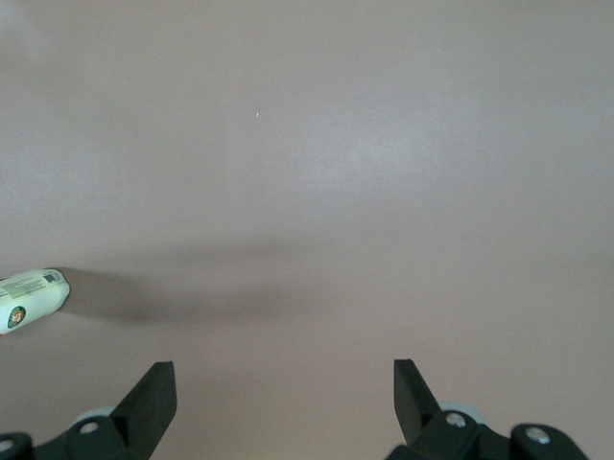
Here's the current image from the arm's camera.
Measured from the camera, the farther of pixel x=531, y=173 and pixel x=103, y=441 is pixel x=531, y=173.
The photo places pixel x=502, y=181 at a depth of 579 mm.
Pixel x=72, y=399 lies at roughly 622 mm from the camera.
